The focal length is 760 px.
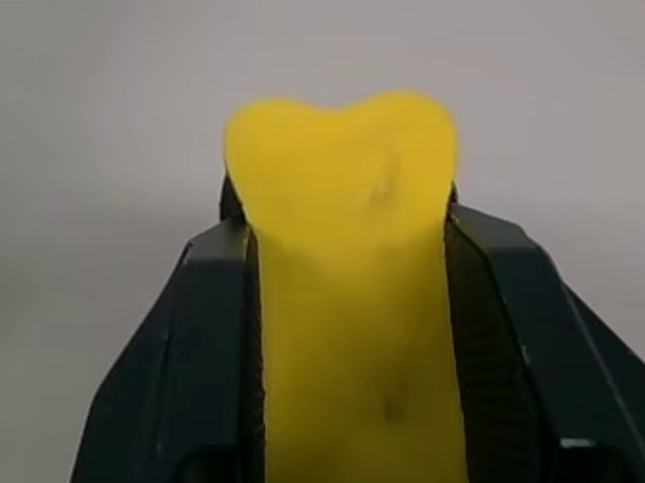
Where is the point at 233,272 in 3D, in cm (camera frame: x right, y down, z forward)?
(-0.9, 0.3, 7.8)

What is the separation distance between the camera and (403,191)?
9.9cm

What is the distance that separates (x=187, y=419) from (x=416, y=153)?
5.4 centimetres

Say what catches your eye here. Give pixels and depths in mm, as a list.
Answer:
- eraser [342,210]: 97 mm

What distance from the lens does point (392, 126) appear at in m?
0.106

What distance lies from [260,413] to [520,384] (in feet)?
0.084

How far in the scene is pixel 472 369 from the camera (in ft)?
0.270

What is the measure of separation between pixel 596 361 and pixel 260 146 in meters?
0.053

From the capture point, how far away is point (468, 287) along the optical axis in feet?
0.278

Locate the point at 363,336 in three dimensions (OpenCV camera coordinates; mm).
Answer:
(5, 11, 90)

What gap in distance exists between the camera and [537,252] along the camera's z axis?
81mm

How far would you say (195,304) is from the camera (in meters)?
0.073

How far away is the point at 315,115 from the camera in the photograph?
0.351ft

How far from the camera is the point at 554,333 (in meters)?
0.071

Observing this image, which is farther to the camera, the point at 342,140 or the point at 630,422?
the point at 342,140
